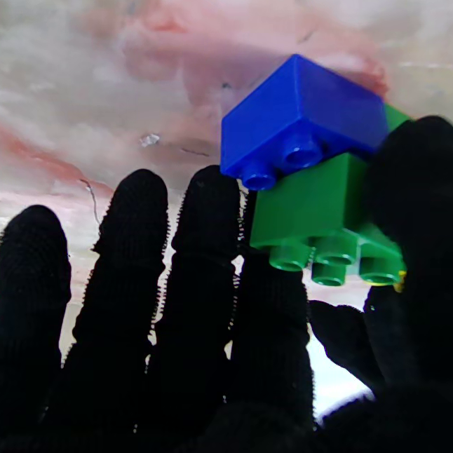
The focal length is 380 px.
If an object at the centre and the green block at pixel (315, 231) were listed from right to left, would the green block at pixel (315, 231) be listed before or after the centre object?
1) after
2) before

2)

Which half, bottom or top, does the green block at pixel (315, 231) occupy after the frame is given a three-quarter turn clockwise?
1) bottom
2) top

2)

